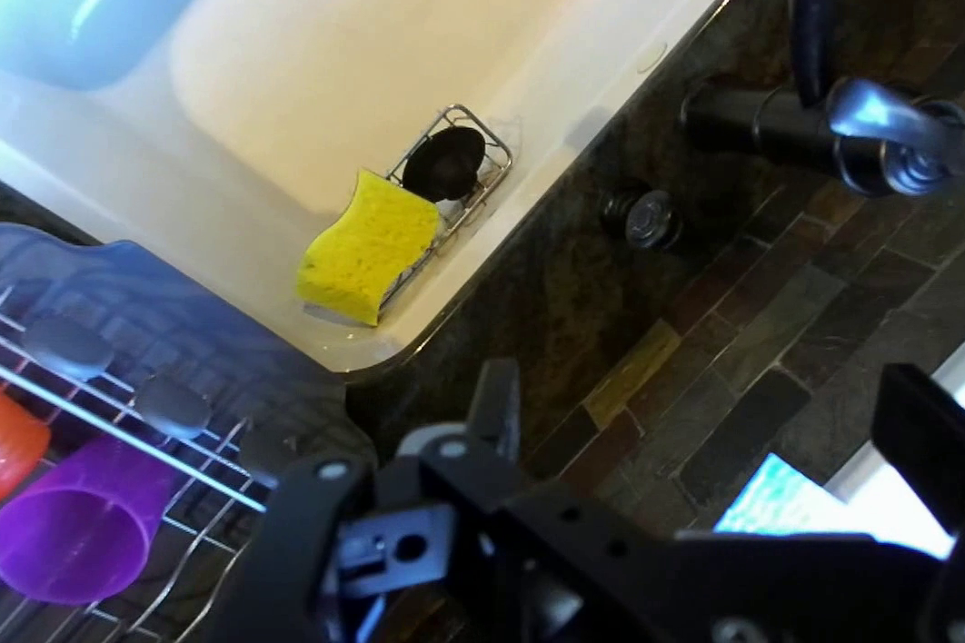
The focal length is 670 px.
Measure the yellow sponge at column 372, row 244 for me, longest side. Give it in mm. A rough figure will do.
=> I'd put the yellow sponge at column 372, row 244 at 115 mm.
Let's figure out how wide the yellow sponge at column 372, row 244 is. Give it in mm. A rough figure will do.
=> Roughly 65 mm.
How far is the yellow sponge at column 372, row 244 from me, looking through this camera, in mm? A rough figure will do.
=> The yellow sponge at column 372, row 244 sits about 539 mm away.
